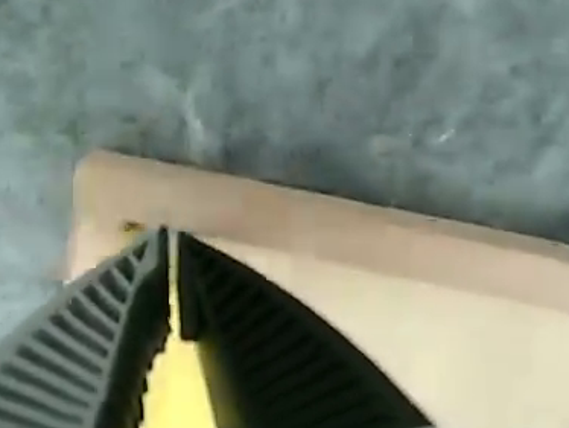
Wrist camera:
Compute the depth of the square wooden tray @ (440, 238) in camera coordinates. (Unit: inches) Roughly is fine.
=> about 5 in
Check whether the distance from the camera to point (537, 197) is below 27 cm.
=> yes
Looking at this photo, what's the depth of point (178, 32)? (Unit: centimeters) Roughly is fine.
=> about 11 cm
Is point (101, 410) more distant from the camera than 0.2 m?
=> no
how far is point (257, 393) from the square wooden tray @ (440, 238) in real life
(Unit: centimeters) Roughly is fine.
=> about 5 cm
